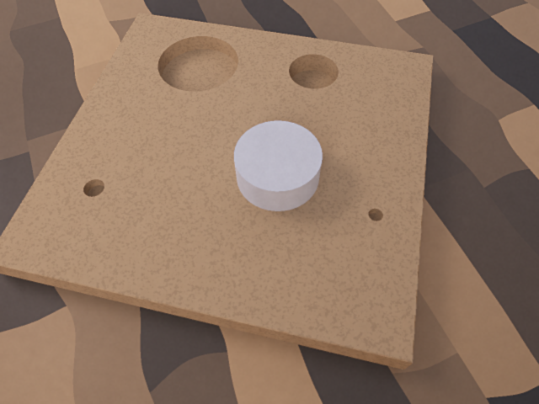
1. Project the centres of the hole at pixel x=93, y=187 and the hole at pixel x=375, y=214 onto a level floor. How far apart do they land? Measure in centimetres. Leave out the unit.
14.9
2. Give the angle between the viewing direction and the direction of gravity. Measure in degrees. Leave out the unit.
31
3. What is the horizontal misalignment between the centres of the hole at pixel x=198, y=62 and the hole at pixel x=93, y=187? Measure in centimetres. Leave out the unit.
10.8
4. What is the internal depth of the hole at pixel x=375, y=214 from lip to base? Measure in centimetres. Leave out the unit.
0.5
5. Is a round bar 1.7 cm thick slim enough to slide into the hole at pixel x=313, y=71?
Yep.
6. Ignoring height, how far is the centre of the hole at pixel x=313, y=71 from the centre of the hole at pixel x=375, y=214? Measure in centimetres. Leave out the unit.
10.9
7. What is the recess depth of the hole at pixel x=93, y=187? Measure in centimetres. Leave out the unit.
0.6
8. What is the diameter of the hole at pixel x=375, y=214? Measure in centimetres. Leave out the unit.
0.7
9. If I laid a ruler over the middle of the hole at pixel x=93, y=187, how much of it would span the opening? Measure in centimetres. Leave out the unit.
1.1
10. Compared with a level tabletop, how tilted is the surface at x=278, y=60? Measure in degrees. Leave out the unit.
0
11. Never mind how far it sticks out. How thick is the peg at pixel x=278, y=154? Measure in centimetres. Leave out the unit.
4.5
